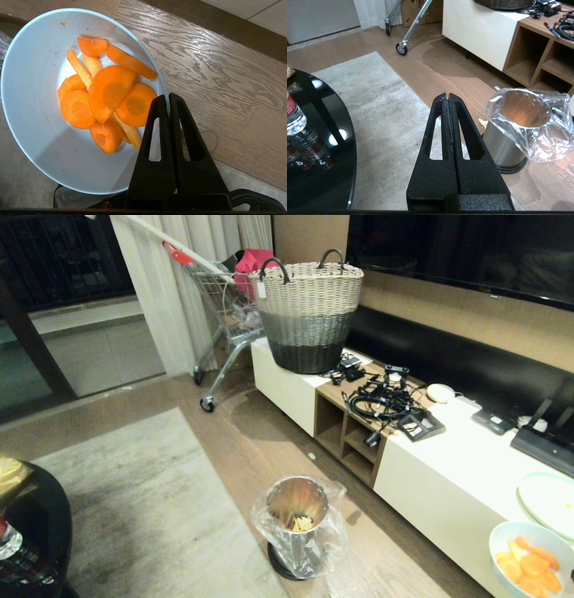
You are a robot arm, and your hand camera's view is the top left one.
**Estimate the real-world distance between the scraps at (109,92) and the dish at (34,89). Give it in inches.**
2.4 inches

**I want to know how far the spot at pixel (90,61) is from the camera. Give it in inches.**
6.2 inches

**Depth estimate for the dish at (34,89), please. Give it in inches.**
6.2 inches

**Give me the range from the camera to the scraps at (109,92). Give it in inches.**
6.0 inches

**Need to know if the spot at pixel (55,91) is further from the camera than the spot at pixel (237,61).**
no

